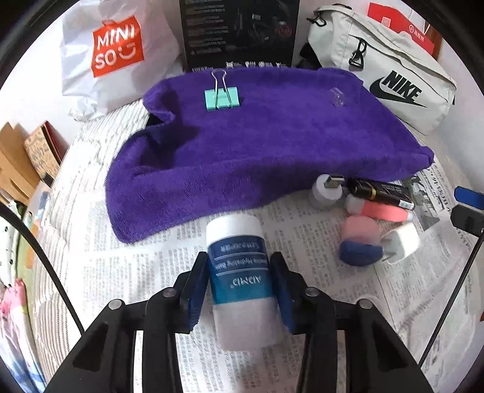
Jaw opening for the blue Vaseline balm label near (239,264) (cm)? Roughly is fine.
3 centimetres
What's the z-distance of the blue Vaseline balm label near (239,264) from the camera (cm)? Roughly is fine.
9 centimetres
What's the length of the vector from the white charger near (395,250) to the teal binder clip near (226,97) (cm)? Roughly is fine.
25 centimetres
